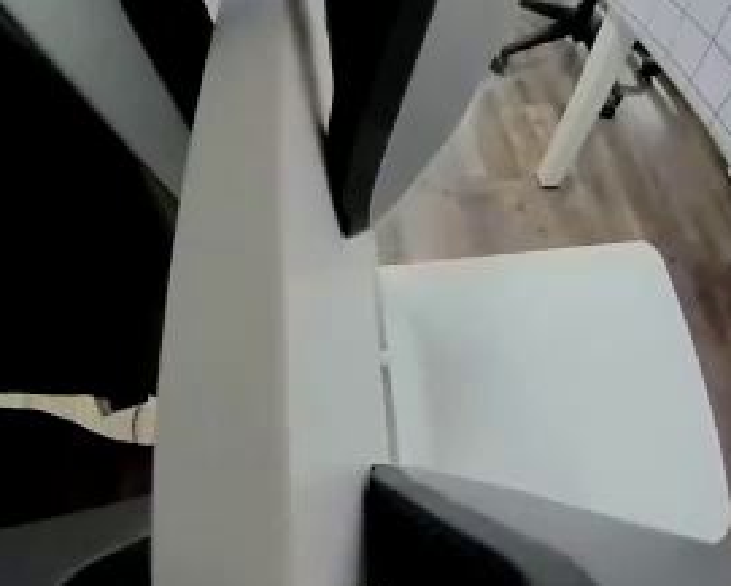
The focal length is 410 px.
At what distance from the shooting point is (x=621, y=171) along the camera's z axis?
1.049 m

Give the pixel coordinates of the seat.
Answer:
[551, 371]

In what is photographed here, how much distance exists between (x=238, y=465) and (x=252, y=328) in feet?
0.060

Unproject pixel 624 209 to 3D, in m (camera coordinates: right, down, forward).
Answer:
(0.707, -0.217, 1.001)

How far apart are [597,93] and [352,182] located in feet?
2.982

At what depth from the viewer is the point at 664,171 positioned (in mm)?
1061

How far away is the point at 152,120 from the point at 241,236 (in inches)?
1.33

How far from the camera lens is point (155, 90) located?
0.209ft

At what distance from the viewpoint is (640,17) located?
49.9 cm

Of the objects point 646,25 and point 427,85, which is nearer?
point 427,85

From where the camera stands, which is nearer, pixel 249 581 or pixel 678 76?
pixel 249 581

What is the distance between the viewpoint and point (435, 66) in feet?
0.229

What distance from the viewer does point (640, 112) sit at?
1147 millimetres

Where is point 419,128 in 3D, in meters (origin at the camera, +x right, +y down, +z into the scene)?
(0.012, -0.035, 0.082)

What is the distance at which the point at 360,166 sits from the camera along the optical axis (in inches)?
3.44

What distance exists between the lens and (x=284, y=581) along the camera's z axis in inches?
1.68

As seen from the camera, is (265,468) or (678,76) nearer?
(265,468)

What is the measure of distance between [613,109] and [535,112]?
268 millimetres
